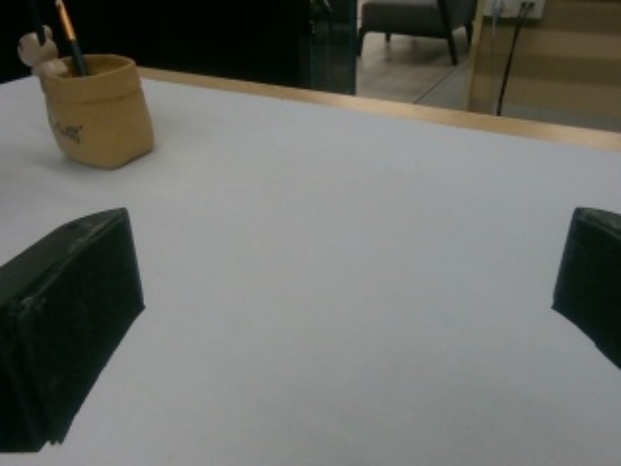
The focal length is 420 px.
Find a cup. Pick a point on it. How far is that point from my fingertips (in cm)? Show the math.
Where the fingertips would meet: at (351, 257), depth ≈ 11.2 cm
Cup: at (96, 103), depth ≈ 32.5 cm
Ahead = object depth - fingertip depth = 32.5 - 11.2 = 21.3 cm
Right of the fingertips ≈ -18.0 cm
Down from the fingertips ≈ -10.6 cm
Total distance = sqrt(ahead^2 + right^2 + down^2) = sqrt(21.3^2 + (-18.0)^2 + (-10.6)^2) = 29.8 cm
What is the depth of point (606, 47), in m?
1.244
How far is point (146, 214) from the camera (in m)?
0.298
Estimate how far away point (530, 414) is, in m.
0.164
